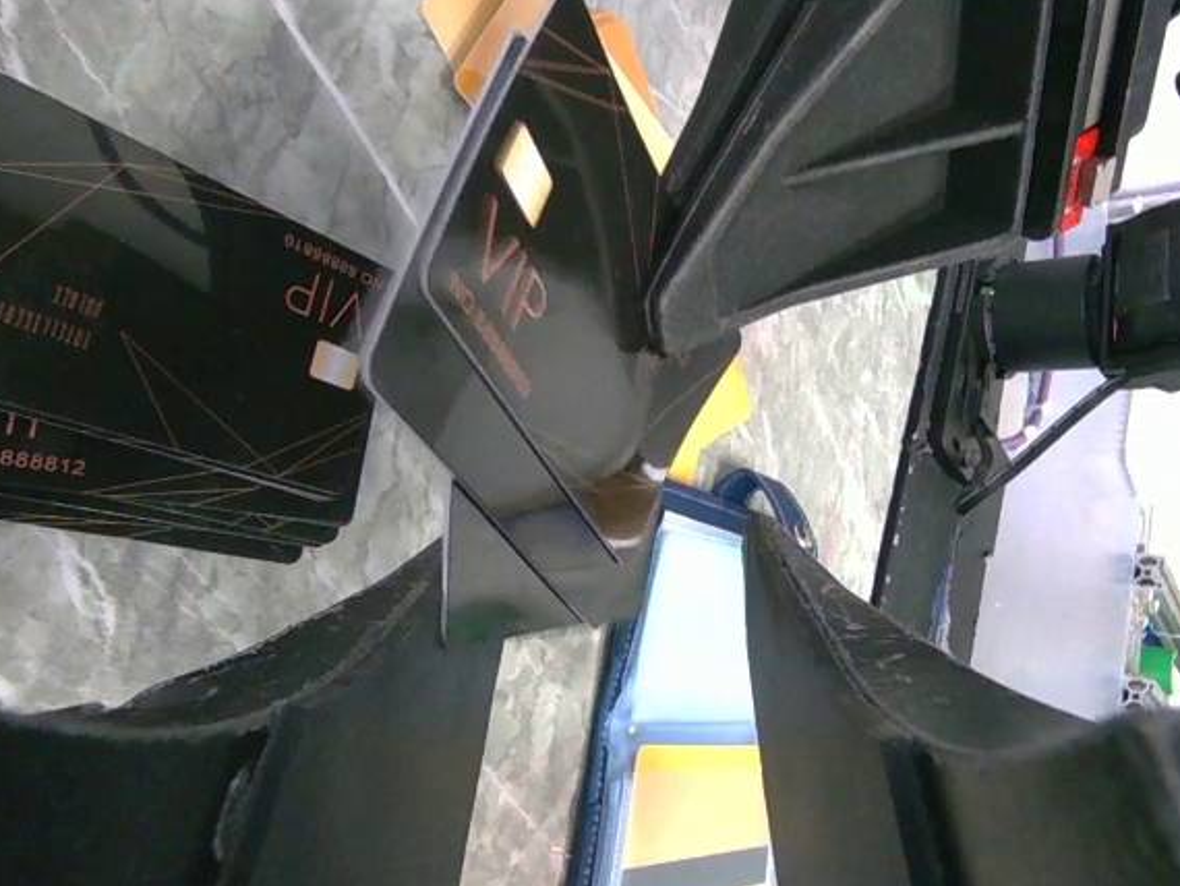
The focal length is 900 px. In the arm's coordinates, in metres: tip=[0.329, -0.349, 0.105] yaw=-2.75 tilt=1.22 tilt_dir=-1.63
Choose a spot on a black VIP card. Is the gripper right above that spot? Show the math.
Black VIP card: at (119, 305)
Going straight down, the gripper lands at: (592, 534)
Offset right in the picture ~ -0.055 m
Offset up in the picture ~ 0.041 m
Picture right, in the arm's axes = (cos(yaw), sin(yaw)) = (cos(-2.75), sin(-2.75)) = (-0.924, -0.382)
Picture up, in the arm's axes = (-sin(yaw), cos(yaw)) = (0.382, -0.924)
Move = offset right * picture right + offset up * picture up = -0.055 * (-0.924, -0.382) + 0.041 * (0.382, -0.924) = (0.066, -0.017) m
New position = tip + move = (0.329, -0.349) + (0.066, -0.017) = (0.395, -0.366) m
Length of the move = sqrt(0.066**2 + (-0.017)**2) = 0.068 m
Lined up (within 0.02 m)? 0.068 >= 0.02, so no
